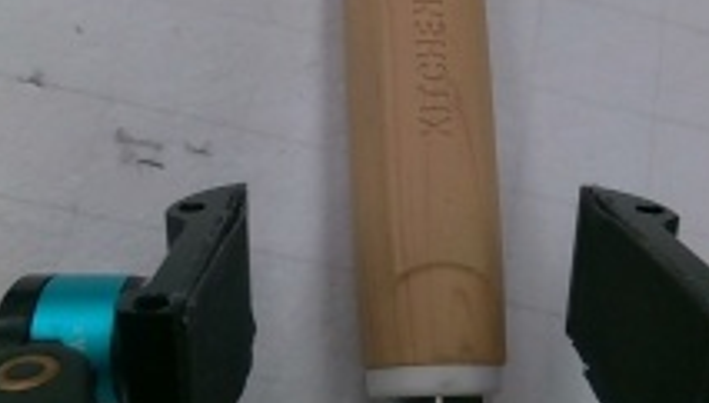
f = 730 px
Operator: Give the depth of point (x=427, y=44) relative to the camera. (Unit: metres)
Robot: 0.107
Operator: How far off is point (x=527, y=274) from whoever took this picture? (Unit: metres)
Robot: 0.123
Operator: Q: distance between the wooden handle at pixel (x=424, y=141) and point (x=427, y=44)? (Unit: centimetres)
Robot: 1.5
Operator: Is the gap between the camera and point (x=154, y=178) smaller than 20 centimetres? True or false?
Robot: True
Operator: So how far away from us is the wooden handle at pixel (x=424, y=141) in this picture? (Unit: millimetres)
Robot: 104
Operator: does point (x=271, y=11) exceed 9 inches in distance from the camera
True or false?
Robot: False
